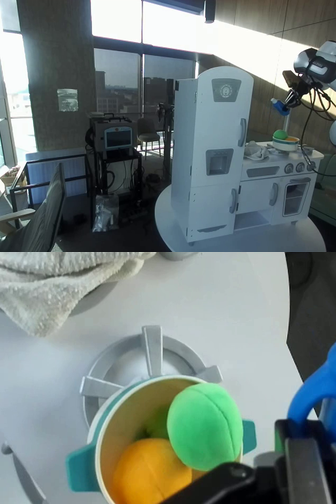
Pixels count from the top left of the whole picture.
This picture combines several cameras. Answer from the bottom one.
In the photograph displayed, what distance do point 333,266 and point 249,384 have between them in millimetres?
1811

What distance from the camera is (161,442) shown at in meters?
0.322

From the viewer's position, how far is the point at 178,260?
0.397 m

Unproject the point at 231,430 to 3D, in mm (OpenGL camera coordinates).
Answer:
(47, -39, -280)

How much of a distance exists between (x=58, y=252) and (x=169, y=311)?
0.387 ft

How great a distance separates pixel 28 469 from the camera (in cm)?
35.3

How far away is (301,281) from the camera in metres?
1.874

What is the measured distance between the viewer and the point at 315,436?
5.79 inches

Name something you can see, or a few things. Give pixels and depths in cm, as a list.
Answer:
- white cloth (32, 258): 31.0 cm
- cream pot (84, 468): 28.8 cm
- green plush toy (206, 427): 27.8 cm
- orange plush ball (150, 475): 30.3 cm

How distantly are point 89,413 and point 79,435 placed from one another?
0.024m

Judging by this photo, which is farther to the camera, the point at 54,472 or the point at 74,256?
the point at 54,472

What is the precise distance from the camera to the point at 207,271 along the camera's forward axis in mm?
410

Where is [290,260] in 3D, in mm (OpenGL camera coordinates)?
(598, 574, -1847)

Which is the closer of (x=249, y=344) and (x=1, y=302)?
(x=1, y=302)

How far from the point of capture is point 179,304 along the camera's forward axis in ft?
1.311

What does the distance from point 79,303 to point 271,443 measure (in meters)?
0.256

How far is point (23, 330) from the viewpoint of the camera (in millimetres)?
339

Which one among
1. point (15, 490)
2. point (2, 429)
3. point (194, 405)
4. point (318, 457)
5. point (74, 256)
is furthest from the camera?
point (15, 490)
